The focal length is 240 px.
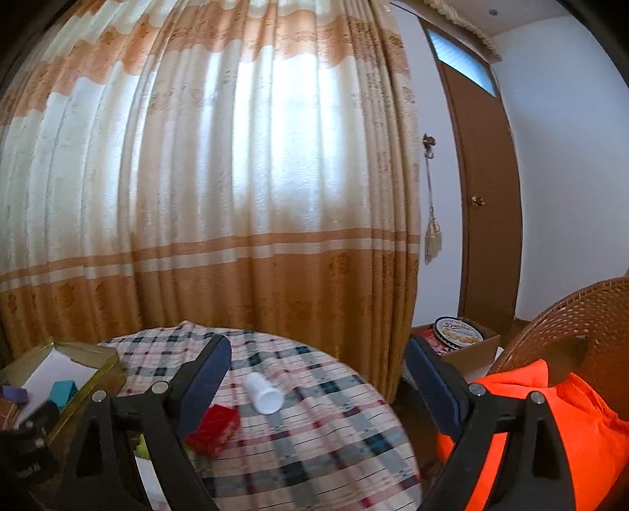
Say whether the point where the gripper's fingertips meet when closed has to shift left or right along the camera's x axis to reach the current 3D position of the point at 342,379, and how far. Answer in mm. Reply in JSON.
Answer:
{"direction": "right", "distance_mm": 32}

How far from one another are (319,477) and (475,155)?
1.553 metres

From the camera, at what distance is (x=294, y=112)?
65.5cm

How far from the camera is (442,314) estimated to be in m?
1.124

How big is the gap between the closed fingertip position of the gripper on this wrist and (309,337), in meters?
0.681

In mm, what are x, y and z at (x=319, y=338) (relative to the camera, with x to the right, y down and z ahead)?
(7, 231, 803)

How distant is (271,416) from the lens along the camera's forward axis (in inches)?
9.16

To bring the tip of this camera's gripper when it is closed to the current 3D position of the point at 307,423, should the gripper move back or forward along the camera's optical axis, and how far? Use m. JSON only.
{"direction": "forward", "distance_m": 0.089}

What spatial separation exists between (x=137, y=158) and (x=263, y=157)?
389 millimetres

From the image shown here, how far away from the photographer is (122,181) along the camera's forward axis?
0.473 metres

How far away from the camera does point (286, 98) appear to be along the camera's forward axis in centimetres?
63.6

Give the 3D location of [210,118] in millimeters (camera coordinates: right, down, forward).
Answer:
(-296, -424, 528)

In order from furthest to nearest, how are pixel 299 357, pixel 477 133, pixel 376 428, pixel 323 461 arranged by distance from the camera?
pixel 477 133 > pixel 299 357 > pixel 376 428 > pixel 323 461

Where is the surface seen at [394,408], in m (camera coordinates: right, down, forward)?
(0.332, 0.591, 0.882)

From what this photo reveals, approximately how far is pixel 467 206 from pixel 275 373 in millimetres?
1252

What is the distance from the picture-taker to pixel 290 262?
28.93 inches

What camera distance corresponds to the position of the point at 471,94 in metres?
1.013

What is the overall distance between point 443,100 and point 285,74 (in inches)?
37.03

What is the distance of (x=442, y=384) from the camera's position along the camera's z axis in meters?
0.072

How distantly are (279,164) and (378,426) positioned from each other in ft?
2.268

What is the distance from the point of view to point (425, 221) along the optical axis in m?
0.980

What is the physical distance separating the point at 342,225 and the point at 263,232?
27.8 cm

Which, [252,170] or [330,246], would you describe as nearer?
[252,170]

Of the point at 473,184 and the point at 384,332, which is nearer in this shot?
the point at 384,332

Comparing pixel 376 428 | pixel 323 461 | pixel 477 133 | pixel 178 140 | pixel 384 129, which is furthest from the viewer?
pixel 477 133

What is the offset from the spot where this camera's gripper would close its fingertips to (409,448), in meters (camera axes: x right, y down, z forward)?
(0.083, 0.127, 0.037)

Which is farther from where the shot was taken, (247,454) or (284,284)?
(284,284)
